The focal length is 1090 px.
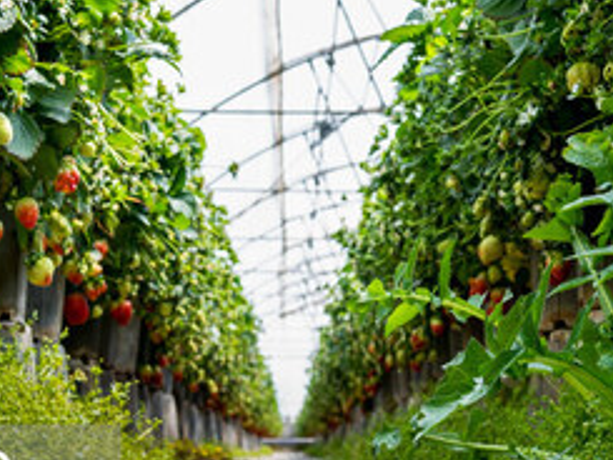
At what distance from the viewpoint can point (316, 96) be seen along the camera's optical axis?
52.0 ft

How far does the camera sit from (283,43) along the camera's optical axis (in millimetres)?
13800

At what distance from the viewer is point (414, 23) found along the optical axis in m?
5.21

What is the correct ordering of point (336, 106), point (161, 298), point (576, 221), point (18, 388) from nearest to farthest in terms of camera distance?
point (576, 221) → point (18, 388) → point (161, 298) → point (336, 106)

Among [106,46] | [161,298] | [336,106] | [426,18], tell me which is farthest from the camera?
[336,106]

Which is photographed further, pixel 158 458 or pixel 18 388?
pixel 158 458

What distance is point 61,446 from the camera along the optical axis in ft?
12.2

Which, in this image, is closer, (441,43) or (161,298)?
(441,43)

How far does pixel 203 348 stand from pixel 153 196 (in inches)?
172

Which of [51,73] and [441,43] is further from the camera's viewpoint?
[441,43]

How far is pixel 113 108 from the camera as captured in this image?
5.05 m

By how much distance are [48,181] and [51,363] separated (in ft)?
2.50

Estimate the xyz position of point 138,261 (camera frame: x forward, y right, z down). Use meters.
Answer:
(6.58, -1.00, 0.18)

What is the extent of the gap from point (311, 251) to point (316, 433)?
4710 mm

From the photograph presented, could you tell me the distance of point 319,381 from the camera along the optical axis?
21.2 metres

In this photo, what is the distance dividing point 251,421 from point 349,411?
11.5ft

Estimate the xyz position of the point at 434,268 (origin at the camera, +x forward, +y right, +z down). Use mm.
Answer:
(6616, 780, 234)

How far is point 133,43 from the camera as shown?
481cm

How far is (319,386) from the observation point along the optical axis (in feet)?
69.9

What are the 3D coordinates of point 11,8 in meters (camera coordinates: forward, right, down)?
(3.23, -0.87, -0.65)

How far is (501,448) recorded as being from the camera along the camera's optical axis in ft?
10.6

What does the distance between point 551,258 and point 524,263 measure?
117cm

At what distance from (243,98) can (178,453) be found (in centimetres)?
835
